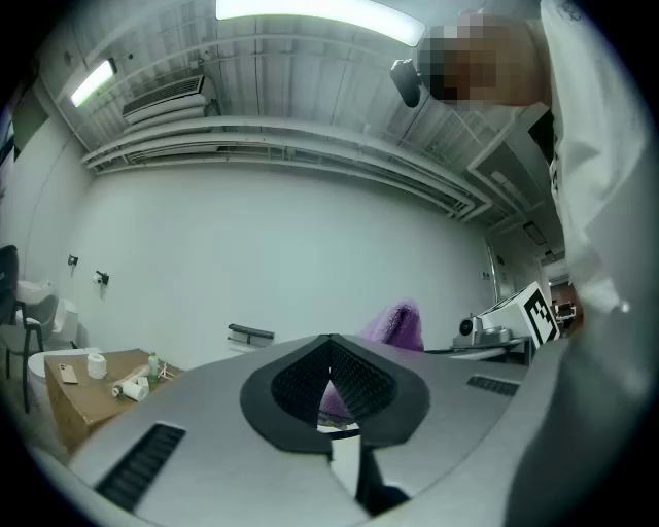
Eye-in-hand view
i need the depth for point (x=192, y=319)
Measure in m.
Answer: about 0.841 m
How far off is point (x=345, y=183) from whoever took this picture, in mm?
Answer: about 1474 mm
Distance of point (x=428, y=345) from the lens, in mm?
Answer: about 1104 mm
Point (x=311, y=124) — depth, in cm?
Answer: about 96.7 cm
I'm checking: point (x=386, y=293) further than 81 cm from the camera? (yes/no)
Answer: yes
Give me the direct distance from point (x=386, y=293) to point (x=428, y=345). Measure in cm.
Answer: about 61.5 cm
